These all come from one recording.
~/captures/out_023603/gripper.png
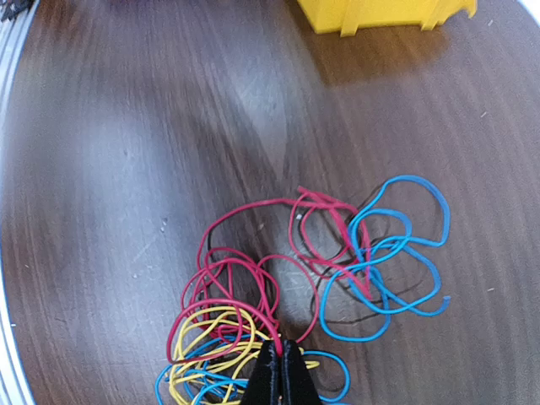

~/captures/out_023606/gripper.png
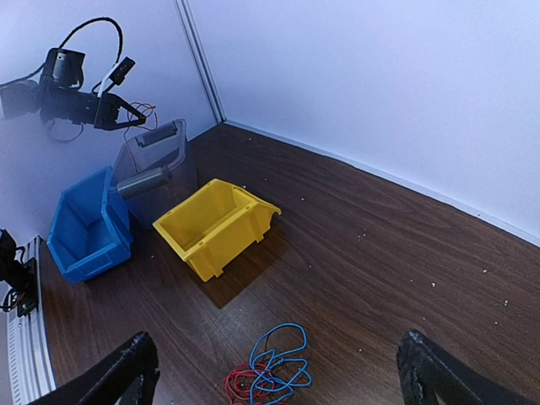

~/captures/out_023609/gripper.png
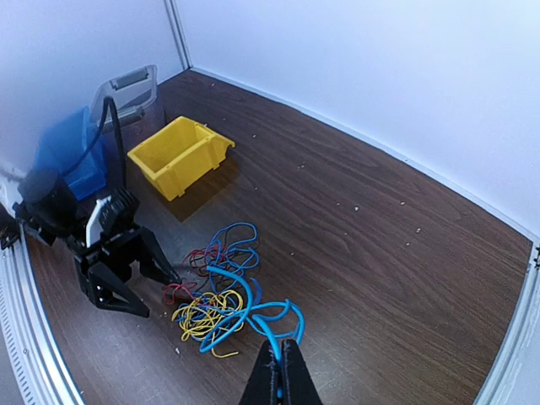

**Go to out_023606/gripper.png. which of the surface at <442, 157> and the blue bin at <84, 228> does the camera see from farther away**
blue bin at <84, 228>

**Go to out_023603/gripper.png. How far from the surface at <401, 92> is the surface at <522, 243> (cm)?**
16.6

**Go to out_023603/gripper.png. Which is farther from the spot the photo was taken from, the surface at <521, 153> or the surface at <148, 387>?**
surface at <521, 153>

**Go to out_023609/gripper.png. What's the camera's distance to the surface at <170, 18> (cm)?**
80.3

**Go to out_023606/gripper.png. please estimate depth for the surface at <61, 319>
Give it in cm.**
41.7

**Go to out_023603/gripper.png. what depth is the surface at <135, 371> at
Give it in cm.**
16.2

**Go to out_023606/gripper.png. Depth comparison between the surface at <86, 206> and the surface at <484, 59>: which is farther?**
surface at <86, 206>

